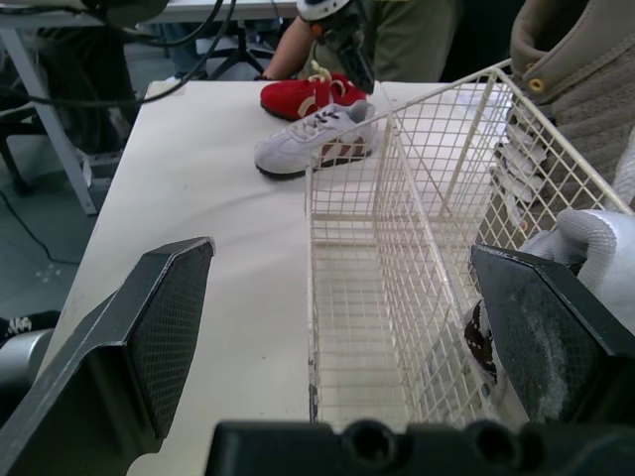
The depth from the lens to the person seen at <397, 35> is 79.5 cm.
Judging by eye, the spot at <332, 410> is 25.3 cm from the camera.
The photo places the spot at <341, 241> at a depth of 36.4 cm.
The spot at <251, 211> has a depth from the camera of 39.9 cm.
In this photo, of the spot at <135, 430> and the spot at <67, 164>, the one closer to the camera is the spot at <135, 430>.
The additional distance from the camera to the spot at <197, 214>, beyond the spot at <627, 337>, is 33.6 cm.
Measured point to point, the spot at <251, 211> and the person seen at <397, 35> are 60.4 cm apart.
